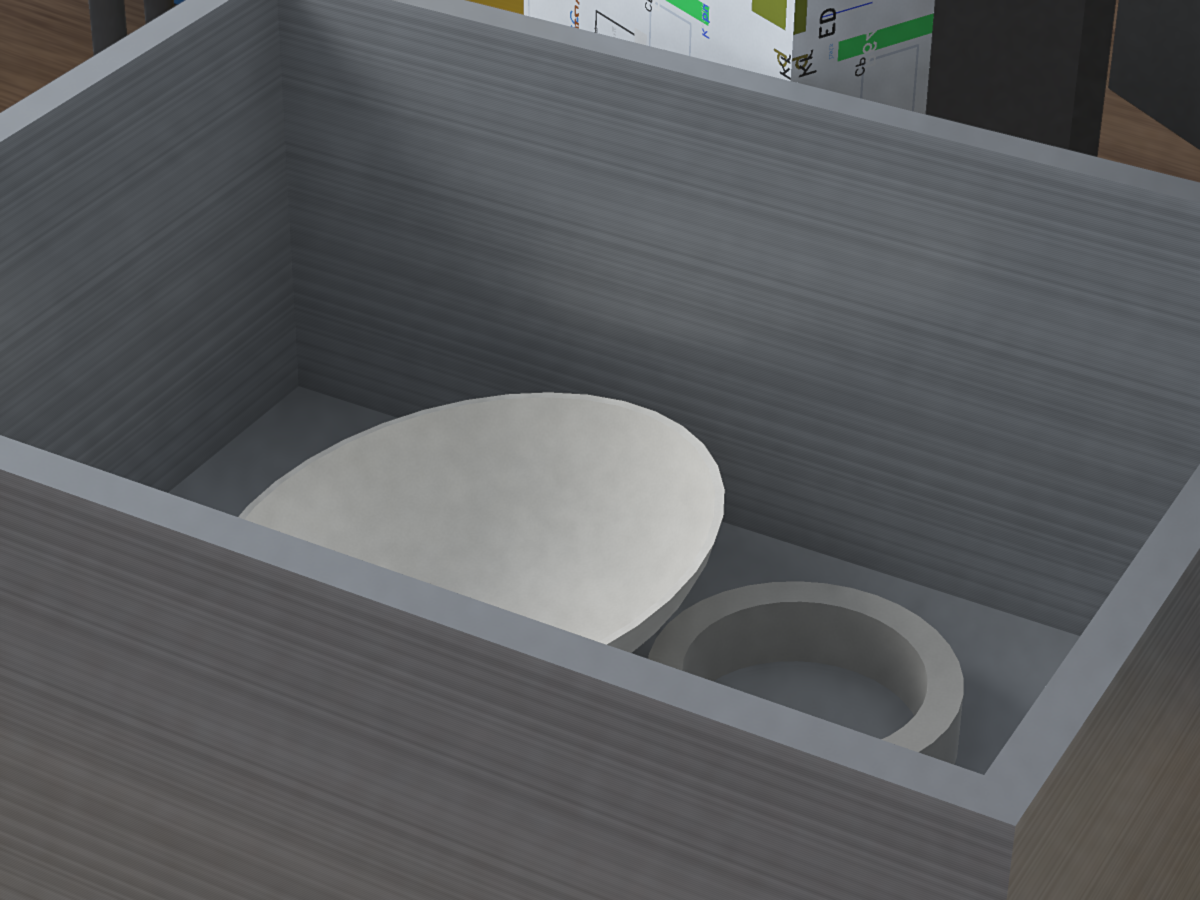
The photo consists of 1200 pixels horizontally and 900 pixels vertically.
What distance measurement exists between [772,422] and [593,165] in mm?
105

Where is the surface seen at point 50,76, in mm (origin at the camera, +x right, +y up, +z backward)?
(-551, 375, -2871)

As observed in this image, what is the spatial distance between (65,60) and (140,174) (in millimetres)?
2025

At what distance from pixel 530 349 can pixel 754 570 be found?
112 mm

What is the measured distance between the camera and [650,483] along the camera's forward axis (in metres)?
0.945

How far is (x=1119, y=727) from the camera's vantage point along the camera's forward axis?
0.673 meters

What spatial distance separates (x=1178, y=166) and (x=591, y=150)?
1882 millimetres

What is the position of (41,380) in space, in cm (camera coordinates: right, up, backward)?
(-18.0, 2.2, -92.2)

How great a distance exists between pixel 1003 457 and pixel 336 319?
26.0 centimetres

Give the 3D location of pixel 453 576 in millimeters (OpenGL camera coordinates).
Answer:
(-49, -42, -953)

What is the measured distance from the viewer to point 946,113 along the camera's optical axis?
7.555 feet

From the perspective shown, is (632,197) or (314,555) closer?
(314,555)

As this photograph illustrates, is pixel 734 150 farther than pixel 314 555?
Yes

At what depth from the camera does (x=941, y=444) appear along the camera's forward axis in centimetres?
93.4

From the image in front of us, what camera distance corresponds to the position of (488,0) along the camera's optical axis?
2.812 metres

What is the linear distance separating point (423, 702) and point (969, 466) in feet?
0.992

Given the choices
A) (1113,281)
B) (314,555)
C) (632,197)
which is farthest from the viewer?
(632,197)

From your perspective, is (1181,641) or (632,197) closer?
(1181,641)

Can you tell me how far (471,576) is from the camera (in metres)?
0.951

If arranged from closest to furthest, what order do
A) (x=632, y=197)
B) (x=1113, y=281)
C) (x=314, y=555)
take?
(x=314, y=555)
(x=1113, y=281)
(x=632, y=197)

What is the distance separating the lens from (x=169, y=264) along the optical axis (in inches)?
38.13

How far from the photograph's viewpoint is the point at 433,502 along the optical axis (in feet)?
3.197

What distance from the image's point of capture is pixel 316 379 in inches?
41.79
